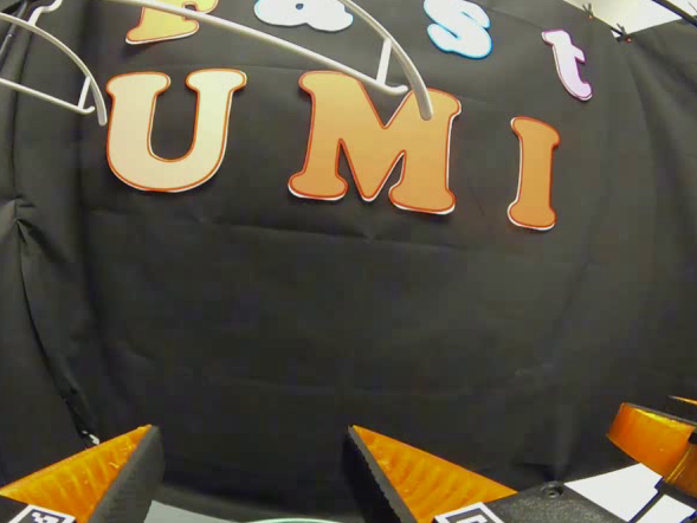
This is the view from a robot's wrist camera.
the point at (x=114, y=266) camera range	28 inches
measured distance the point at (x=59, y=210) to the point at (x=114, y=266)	8 inches
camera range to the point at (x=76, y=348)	28 inches
